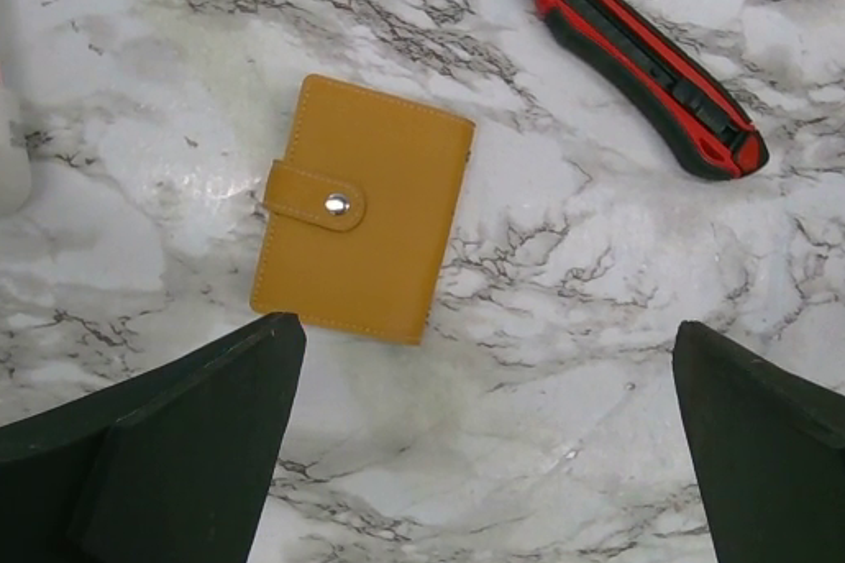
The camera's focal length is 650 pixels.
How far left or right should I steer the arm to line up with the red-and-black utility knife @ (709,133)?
10.5 cm to the right

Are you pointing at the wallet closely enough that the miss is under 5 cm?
No

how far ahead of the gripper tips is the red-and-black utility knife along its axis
About 16.6 cm

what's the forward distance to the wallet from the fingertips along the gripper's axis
About 11.7 cm

